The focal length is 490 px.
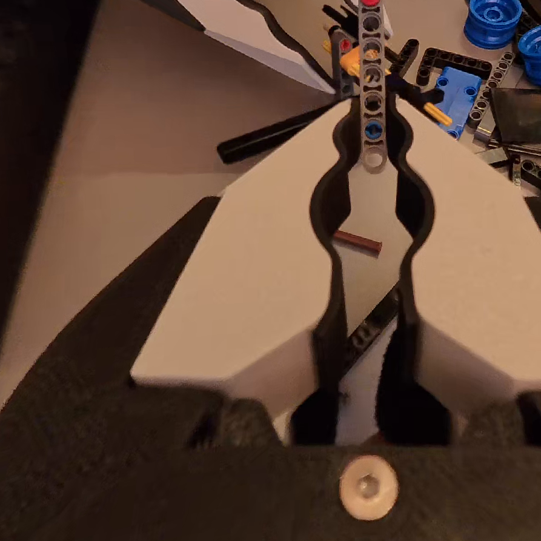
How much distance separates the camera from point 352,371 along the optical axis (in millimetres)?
212

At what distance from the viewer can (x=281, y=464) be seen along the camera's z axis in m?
0.058

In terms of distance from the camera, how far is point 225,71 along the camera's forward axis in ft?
0.906

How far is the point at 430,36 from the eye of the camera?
261 mm

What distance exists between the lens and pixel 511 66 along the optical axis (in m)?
0.237

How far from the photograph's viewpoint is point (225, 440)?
2.58 inches

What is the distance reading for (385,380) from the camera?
20.9cm

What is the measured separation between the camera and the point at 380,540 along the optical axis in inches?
2.05

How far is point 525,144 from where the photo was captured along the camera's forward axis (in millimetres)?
225
